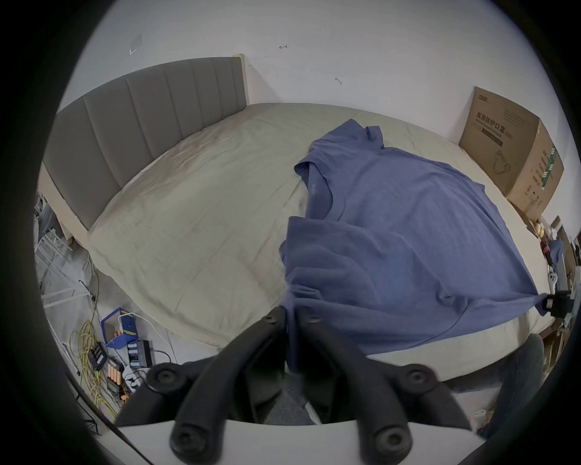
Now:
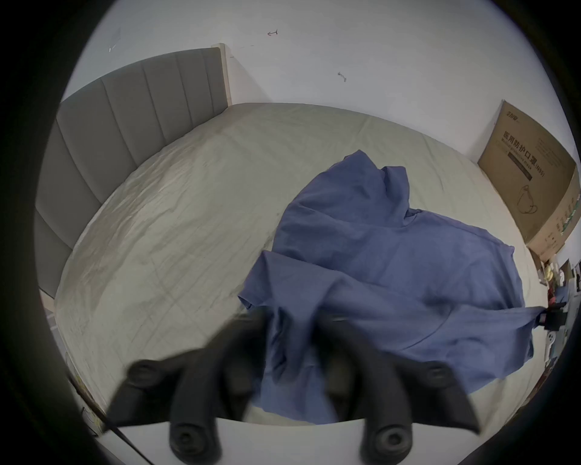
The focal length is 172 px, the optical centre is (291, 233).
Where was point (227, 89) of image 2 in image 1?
[246, 91]
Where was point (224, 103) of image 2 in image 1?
[244, 102]
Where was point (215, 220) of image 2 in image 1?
[269, 150]
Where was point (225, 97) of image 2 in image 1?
[245, 98]
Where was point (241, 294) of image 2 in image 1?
[295, 167]
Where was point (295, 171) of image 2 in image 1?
[313, 133]
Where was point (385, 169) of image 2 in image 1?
[367, 128]
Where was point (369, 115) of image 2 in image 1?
[361, 110]
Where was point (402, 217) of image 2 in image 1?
[379, 148]
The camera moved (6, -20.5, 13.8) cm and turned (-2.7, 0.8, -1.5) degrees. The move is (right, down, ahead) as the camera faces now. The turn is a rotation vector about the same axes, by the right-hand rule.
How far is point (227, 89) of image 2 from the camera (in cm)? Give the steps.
Same point in image 1: (246, 91)
Lens distortion: too large to triangulate
Estimated depth ≈ 66.5 cm
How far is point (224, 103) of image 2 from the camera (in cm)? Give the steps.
Same point in image 1: (244, 102)
Lens distortion: too large to triangulate
Estimated depth ≈ 67.5 cm
